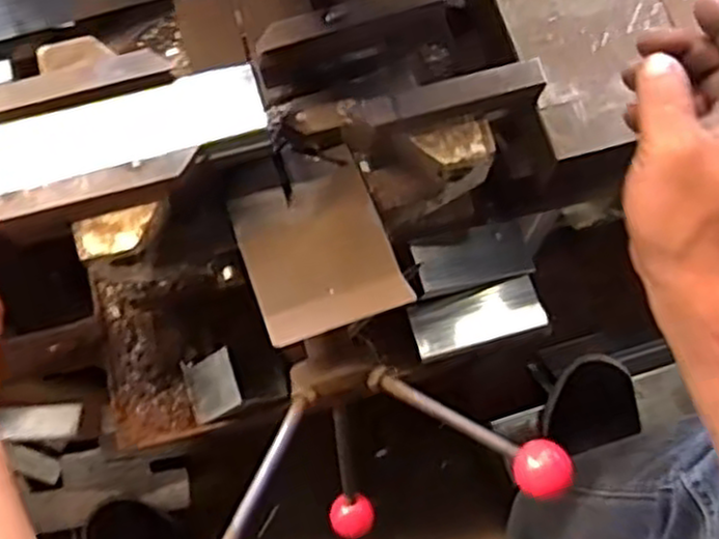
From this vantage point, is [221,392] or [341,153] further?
[221,392]

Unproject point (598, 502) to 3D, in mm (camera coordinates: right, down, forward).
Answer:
(206, 201, 665)

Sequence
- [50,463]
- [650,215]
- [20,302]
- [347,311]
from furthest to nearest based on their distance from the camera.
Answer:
[50,463] > [20,302] > [347,311] > [650,215]

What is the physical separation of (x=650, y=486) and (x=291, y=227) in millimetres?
336

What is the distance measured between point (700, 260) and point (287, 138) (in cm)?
29.5

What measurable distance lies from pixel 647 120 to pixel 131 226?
30.7 cm

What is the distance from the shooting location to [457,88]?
488 millimetres

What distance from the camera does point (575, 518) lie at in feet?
2.327

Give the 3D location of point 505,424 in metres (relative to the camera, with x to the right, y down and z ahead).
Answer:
(0.170, 0.180, 0.893)

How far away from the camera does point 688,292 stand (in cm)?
38.5

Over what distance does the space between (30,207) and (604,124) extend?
0.385 metres

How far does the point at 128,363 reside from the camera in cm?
66.2

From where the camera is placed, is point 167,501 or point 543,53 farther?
point 167,501

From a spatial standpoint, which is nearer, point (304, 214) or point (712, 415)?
point (712, 415)

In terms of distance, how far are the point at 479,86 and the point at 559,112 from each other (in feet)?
0.295

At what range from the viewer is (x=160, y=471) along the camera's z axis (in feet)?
2.972

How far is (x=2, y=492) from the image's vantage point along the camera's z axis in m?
0.418

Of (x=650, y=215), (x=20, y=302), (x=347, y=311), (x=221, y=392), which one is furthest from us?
(x=20, y=302)

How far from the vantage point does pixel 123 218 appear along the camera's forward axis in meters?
0.485

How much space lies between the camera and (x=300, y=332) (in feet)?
1.594

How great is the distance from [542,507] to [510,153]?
34.5 centimetres

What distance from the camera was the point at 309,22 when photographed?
512mm

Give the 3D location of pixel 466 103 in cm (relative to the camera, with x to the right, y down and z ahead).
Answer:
(6.8, -10.6, 49.2)
